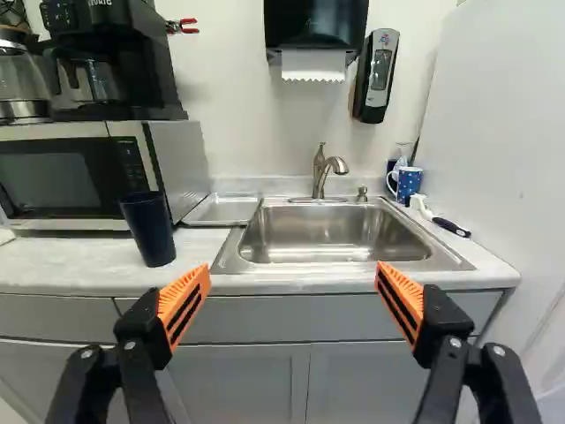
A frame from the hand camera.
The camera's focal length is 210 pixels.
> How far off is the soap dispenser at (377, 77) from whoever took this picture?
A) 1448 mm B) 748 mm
B
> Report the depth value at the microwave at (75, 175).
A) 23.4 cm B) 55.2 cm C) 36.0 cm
B
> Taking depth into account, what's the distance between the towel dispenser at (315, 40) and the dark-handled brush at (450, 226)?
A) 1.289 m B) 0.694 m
B
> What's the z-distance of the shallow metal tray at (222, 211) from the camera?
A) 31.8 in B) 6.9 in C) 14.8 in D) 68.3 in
A
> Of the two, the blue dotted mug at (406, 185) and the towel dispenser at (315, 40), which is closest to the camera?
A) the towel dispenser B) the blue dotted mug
A
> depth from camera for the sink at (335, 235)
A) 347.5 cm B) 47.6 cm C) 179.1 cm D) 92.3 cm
D
